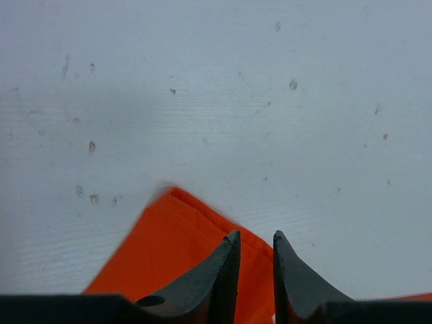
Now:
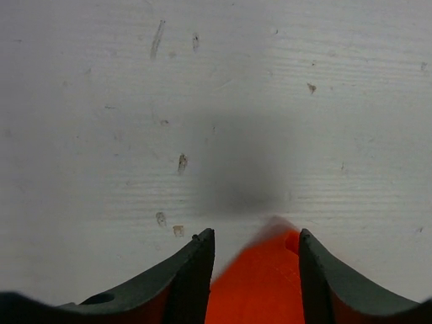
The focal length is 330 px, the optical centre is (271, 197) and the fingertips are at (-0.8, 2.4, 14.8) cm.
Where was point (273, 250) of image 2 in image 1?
[167, 203]
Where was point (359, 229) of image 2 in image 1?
[223, 182]
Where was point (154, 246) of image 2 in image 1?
[76, 213]
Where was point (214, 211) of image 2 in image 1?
[119, 181]
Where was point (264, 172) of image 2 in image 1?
[151, 148]
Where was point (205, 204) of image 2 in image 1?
[112, 176]
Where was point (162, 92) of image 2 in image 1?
[71, 100]
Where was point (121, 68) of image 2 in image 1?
[41, 86]
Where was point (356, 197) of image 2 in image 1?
[217, 160]
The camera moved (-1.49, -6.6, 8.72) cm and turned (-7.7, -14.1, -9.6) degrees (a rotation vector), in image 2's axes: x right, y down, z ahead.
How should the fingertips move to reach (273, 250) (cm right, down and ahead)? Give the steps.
Same point in image 1: (167, 203)
Lens distortion: small
Corrected for the turn = (167, 203) rotated by (7.7, 14.1, 9.6) degrees = (255, 149)
Shift in y = 149 − 250 = -101 px
Pixels from centre = 149 − 197 = -48 px
Depth = (focal length × move down − pixels from centre × move ahead) / shift = (330 × (-6.6) − (-48) × 8.72) / (-101) = (-2178 − (-418.56)) / (-101) = -1759.44 / (-101) = 17.4 cm
Right of the camera = (x − centre x) × depth / focal length = (273 − 271) × 17.4 / 330 = 0.1 cm
Down from the camera = (y − centre y) × depth / focal length = (250 − 197) × 17.4 / 330 = 2.8 cm
From the fingertips = (right, down, depth) − fingertips = (0.1, 2.8, 17.4) − (-0.8, 2.4, 14.8) = (0.9, 0.4, 2.6) cm
Is that point where the fingertips would close? no
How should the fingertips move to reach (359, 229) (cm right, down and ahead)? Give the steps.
Same point in image 1: (223, 182)
Lens distortion: small
Corrected for the turn = (223, 182) rotated by (7.7, 14.1, 9.6) degrees = (311, 136)
Shift in y = 136 − 229 = -93 px
Pixels from centre = 136 − 197 = -61 px
Depth = (focal length × move down − pixels from centre × move ahead) / shift = (330 × (-6.6) − (-61) × 8.72) / (-93) = (-2178 − (-531.92)) / (-93) = -1646.08 / (-93) = 17.7 cm
Right of the camera = (x − centre x) × depth / focal length = (359 − 271) × 17.7 / 330 = 4.7 cm
Down from the camera = (y − centre y) × depth / focal length = (229 − 197) × 17.7 / 330 = 1.7 cm
From the fingertips = (right, down, depth) − fingertips = (4.7, 1.7, 17.7) − (-0.8, 2.4, 14.8) = (5.5, -0.7, 2.9) cm
Is that point where the fingertips would close? no
